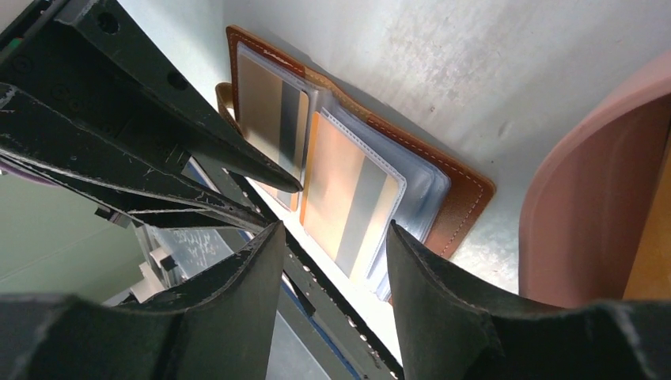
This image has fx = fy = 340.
### What's the as-the-crow-flies distance from the spot at pixel 216,185 to the pink tray seen at 589,202, in mm? No need to be exact.
302 mm.

### Tell me whether the spot at pixel 441,22 is closer to the camera than the pink tray seen at 589,202.
No.

### How much depth separates the spot at pixel 572,264 from the spot at pixel 216,185, in mm? No need to be exact.
233 mm.

### Pick the nearer of the spot at pixel 482,84 and the spot at pixel 142,229.
The spot at pixel 482,84.

### Is the spot at pixel 532,82 at less than 200 mm from the camera?
Yes.

### What is the Euclidean distance between the spot at pixel 142,229 and the spot at pixel 441,22, in mm? No need to be exact.
812 mm.

